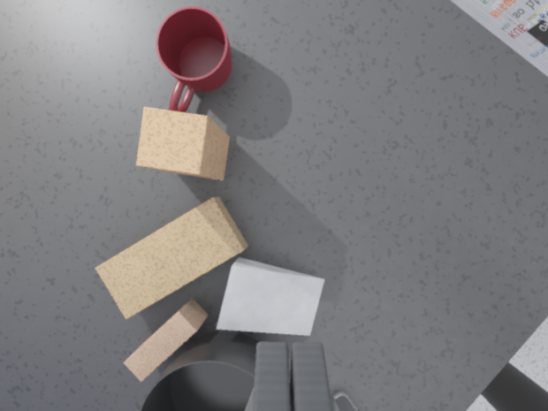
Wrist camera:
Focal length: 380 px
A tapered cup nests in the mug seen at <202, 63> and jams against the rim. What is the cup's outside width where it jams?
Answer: approximately 7.5 centimetres
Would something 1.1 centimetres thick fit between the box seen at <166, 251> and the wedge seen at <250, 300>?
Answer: no
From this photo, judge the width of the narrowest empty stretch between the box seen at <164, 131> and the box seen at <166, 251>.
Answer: approximately 2.2 centimetres
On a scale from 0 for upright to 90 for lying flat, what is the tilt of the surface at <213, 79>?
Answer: approximately 2 deg
